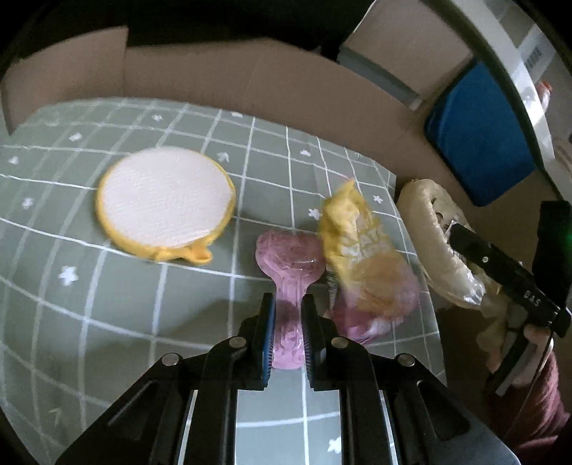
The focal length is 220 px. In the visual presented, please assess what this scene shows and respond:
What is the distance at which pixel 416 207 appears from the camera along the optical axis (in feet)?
0.915

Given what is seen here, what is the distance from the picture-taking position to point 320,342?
0.078 meters

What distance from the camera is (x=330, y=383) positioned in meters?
0.064

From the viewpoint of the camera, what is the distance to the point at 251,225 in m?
0.172

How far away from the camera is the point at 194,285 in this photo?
0.431 ft

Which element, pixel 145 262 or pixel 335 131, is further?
pixel 335 131

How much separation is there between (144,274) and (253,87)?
25.3 cm

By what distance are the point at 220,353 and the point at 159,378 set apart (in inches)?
0.99

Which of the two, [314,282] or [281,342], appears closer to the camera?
[281,342]

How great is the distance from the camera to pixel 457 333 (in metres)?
0.277

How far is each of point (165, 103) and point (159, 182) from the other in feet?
0.537

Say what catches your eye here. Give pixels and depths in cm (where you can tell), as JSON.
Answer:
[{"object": "pink packet", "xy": [372, 315]}, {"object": "yellow snack bag", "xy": [352, 229]}, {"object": "green checked mat", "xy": [107, 304], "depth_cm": 9.9}, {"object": "bin", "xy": [436, 243], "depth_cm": 24.6}, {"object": "pink plastic wrapper", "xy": [290, 263], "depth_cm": 14.8}]

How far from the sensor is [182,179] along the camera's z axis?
15.5 cm

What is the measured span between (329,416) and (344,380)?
0.092 metres

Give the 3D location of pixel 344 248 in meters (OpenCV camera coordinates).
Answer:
(0.036, 0.005, 0.130)

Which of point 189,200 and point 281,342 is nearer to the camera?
point 281,342

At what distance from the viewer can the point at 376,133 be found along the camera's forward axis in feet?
0.925

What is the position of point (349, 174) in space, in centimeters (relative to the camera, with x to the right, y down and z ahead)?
(8.4, -8.7, 26.8)
